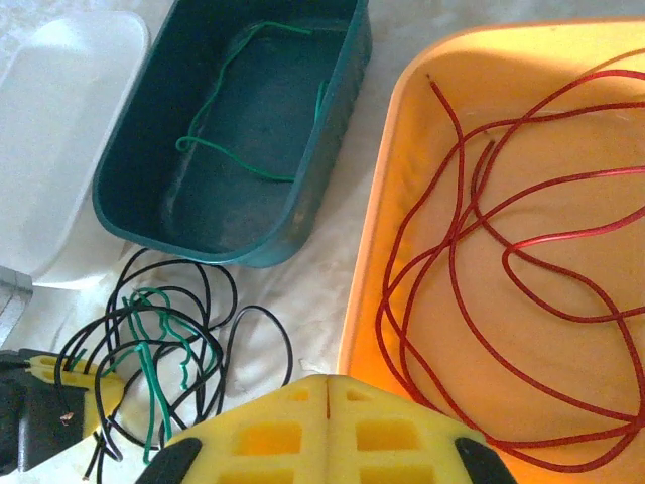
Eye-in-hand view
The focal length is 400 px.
How far into the scene is the orange tray at (x=368, y=272), counting from the camera, in centimeters? 20.7 centimetres
Who is nearer to the camera, the surface at (x=477, y=153) or the teal bin at (x=267, y=136)? The surface at (x=477, y=153)
In this image, which is closer: the surface at (x=527, y=411) or the surface at (x=28, y=18)? The surface at (x=527, y=411)
what depth is the surface at (x=641, y=151) at
(Unit: centimeters) 23.4 centimetres
